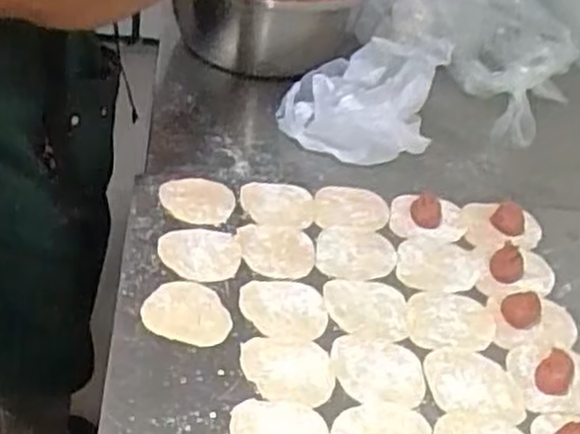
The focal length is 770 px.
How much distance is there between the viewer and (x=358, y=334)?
68.8 centimetres

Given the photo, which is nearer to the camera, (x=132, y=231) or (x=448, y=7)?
(x=132, y=231)

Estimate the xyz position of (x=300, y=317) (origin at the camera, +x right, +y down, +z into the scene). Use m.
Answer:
(0.009, 0.090, 0.690)

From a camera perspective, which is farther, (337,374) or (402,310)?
(402,310)

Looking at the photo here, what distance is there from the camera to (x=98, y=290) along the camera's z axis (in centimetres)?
99.7

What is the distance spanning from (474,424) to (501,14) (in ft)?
1.865

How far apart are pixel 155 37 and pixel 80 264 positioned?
1.114 ft

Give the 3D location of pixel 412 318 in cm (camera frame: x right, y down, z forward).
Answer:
(10.9, 9.3, 71.1)

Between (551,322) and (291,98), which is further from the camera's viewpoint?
(291,98)

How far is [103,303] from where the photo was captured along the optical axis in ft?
3.292

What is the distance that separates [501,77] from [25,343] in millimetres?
679

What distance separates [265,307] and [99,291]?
38.1 cm

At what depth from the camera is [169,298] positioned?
2.226ft

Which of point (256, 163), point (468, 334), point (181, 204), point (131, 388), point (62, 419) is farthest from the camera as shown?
point (62, 419)

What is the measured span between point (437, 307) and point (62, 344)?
0.488 metres

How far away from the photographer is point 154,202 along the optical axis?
0.788 m

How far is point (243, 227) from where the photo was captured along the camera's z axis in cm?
76.9

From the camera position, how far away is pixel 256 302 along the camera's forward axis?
69.5 centimetres

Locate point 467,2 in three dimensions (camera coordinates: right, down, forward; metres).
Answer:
(0.207, -0.252, 1.003)

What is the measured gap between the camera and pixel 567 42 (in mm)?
1031

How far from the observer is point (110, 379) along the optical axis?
61.3 centimetres

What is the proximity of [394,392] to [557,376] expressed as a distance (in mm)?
143

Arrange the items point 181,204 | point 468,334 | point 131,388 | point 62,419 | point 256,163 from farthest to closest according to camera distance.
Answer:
point 62,419
point 256,163
point 181,204
point 468,334
point 131,388
